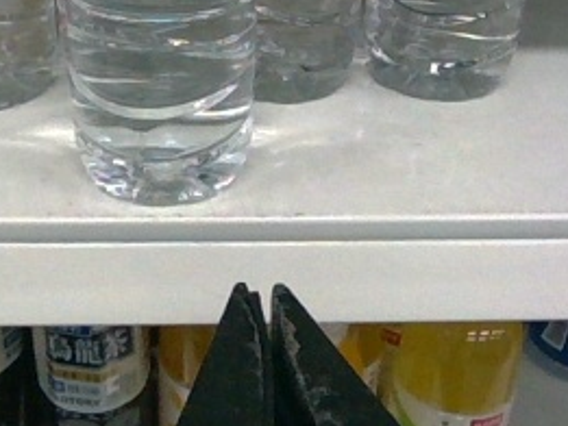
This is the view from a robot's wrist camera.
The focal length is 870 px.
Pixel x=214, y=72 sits 27.9 cm from the camera.
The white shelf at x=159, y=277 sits 29.0 cm from the camera.
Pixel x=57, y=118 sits 34.2 cm from the camera.
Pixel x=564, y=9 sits 46.8 cm from the camera.
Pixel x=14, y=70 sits 33.8 cm from the camera.
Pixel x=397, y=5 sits 35.5 cm from the camera.
